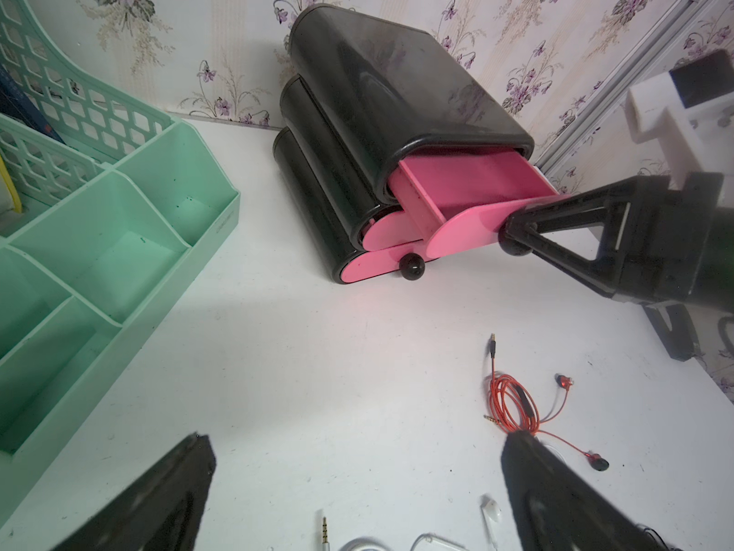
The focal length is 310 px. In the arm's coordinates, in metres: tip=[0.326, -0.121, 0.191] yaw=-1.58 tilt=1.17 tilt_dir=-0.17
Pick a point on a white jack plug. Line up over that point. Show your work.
White jack plug: at (324, 526)
Going straight down, the gripper lands at: (273, 499)
Offset right in the image ~ 0.039 m
Offset up in the image ~ -0.016 m
Image right, in the arm's axes = (cos(yaw), sin(yaw)) = (cos(-1.58), sin(-1.58)) = (-0.009, -1.000)
Image up, in the arm's axes = (-sin(yaw), cos(yaw)) = (1.000, -0.009)
Move = offset right * image right + offset up * image up = 0.039 * (-0.009, -1.000) + (-0.016) * (1.000, -0.009) = (-0.016, -0.039) m
Goal = tip + move = (0.326, -0.121) + (-0.016, -0.039) = (0.310, -0.160) m
Length of the move = sqrt((-0.016)**2 + (-0.039)**2) = 0.042 m
Lined up already (within 0.02 m)? 0.042 >= 0.02, so no
